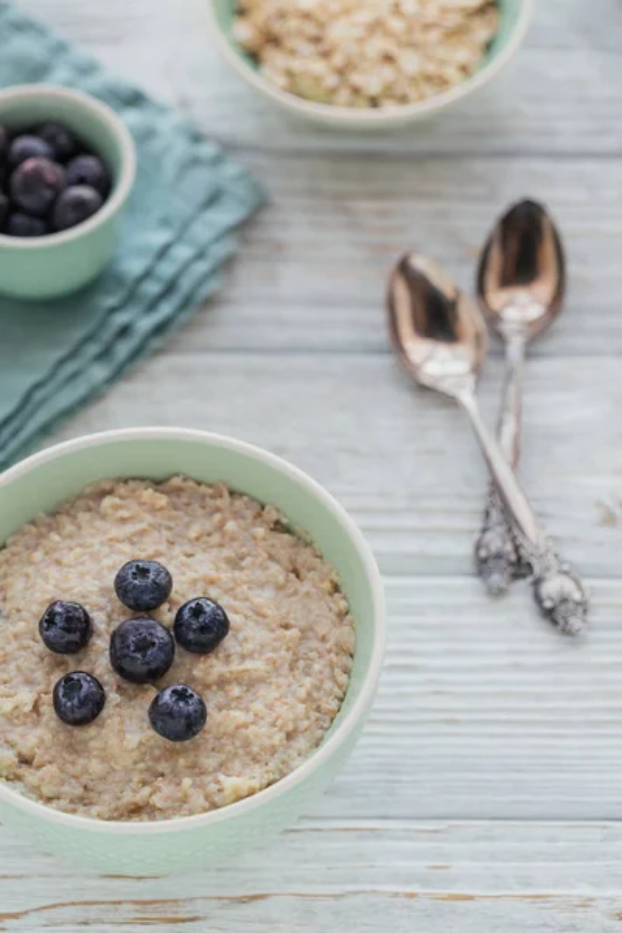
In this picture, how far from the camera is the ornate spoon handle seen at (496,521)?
65.7 cm

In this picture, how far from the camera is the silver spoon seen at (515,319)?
69.8 cm

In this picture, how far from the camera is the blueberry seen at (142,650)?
55.3 cm

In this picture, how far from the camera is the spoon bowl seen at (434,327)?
69.2 cm

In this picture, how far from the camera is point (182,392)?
68.8 cm

